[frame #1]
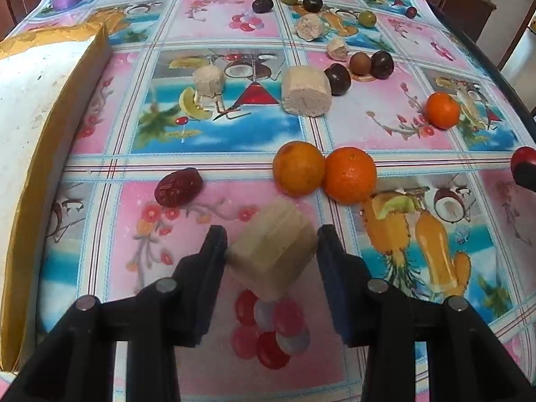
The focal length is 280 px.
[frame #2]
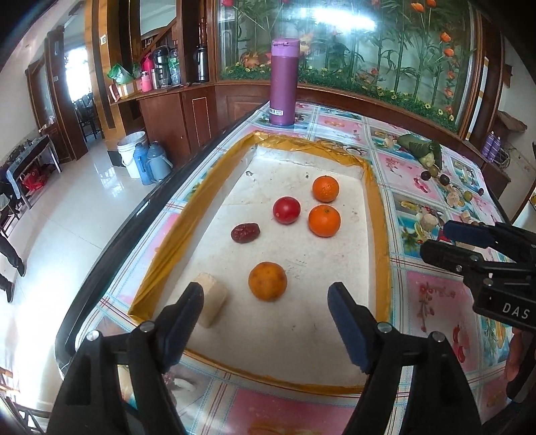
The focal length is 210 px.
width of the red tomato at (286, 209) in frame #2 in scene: 3.0 cm
